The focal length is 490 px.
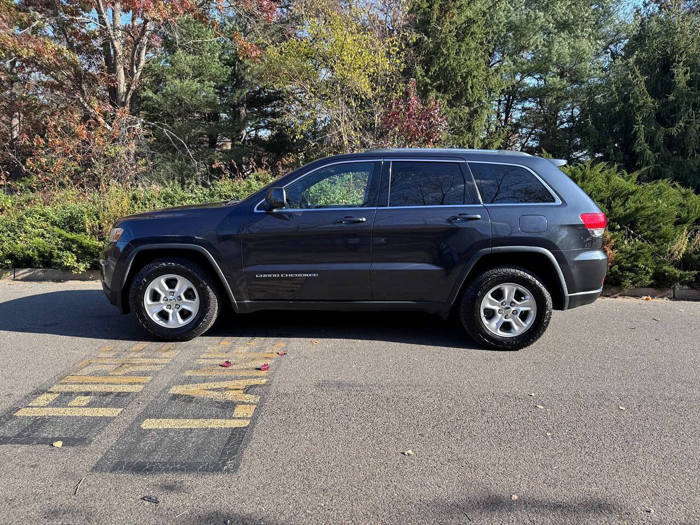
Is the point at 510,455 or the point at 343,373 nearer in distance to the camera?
the point at 510,455

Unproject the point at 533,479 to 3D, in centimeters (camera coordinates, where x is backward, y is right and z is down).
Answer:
(-263, 99, 117)

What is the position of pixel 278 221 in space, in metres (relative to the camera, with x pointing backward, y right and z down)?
(-4.70, -0.69, -0.40)

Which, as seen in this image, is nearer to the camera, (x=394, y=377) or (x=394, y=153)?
(x=394, y=377)

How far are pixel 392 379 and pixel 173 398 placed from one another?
1.70 metres

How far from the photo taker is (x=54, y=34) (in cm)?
1730

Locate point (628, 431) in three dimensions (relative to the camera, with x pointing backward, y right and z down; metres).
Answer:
(-3.18, 1.81, 1.10)

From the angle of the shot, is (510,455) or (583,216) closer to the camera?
(510,455)

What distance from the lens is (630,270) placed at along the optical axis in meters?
7.33

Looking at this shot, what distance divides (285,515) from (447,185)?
133 inches

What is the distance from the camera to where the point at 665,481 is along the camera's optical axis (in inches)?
103

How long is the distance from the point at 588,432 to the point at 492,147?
62.1 feet

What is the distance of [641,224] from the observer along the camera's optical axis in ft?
24.9

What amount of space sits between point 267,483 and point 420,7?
17580 mm

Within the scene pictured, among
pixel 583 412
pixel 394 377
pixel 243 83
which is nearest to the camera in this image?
pixel 583 412

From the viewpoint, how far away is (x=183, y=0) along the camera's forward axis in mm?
14633

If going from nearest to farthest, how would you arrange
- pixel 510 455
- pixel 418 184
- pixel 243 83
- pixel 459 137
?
pixel 510 455, pixel 418 184, pixel 459 137, pixel 243 83

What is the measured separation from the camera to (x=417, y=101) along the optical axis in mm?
12773

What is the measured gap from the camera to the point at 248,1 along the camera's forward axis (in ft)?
52.4

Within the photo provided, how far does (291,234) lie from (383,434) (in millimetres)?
2228

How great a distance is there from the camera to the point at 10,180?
15.9m

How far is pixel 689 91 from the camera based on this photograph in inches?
713

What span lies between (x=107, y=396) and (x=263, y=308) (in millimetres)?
1635
